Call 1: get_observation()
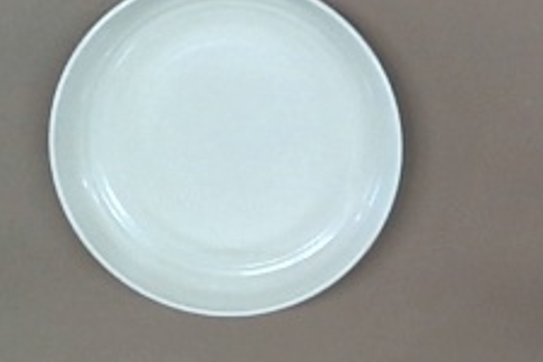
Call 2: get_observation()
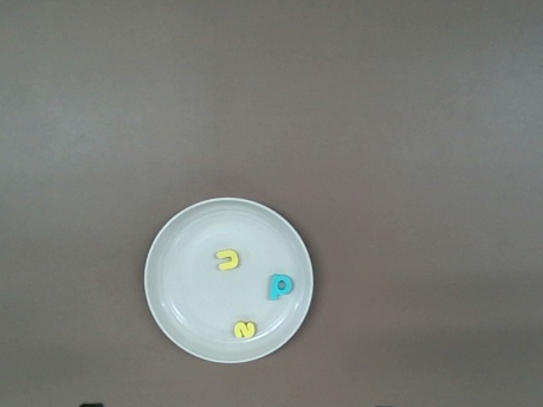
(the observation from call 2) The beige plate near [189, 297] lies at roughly 0.560 meters from the camera.
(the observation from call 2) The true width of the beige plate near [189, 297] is 0.199 meters.
